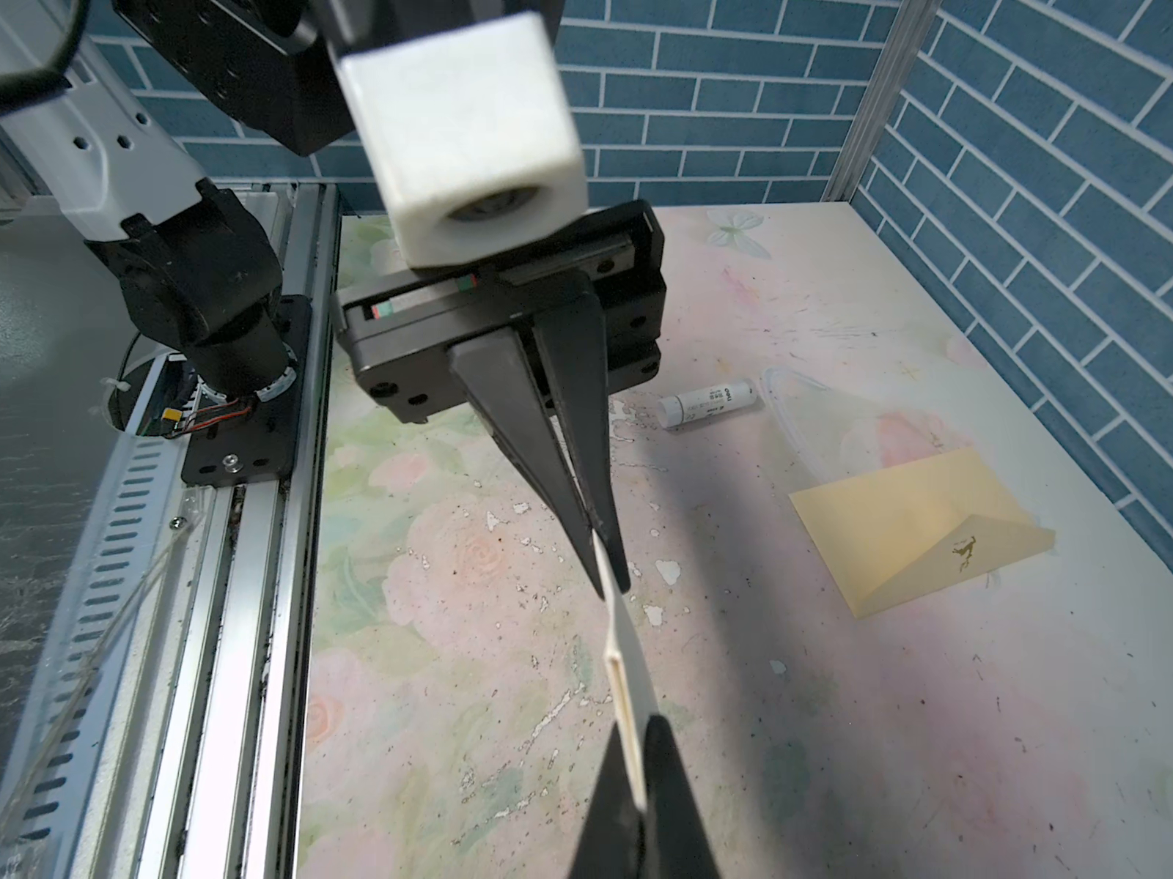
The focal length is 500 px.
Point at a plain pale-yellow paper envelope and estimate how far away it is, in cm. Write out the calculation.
Pixel: (910, 532)
Edge pixels: (903, 463), (948, 586)
Apparent size = √((948 - 903)² + (586 - 463)²) = 131 px
Real size ≈ 11.5 cm
Distance = focal length · real size / apparent size = 500 · 11.5 / 131 = 43.9 cm
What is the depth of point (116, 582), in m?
0.329
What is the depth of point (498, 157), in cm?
7.9
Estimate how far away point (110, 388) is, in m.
0.411
